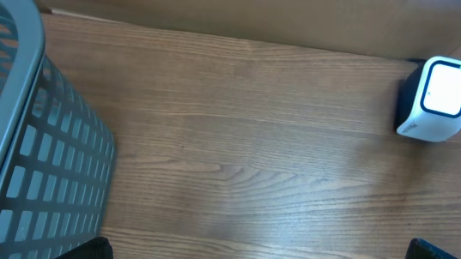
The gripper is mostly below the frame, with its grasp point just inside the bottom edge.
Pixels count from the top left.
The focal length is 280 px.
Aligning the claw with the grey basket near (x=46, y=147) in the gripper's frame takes 0.208 metres left and 0.041 metres down.
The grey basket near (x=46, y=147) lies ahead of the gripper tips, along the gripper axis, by 0.179 metres.
